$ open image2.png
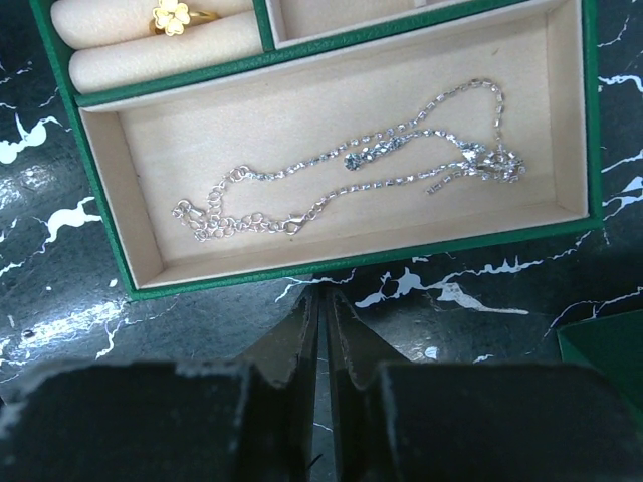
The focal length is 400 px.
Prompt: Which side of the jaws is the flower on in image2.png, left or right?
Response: left

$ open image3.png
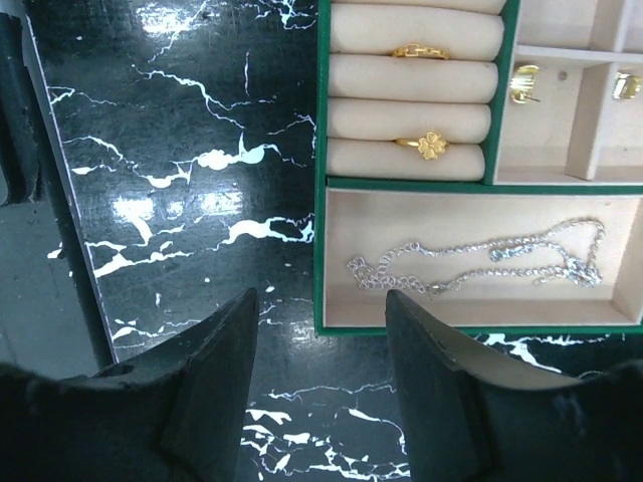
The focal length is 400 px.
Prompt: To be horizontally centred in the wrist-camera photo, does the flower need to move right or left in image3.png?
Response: left

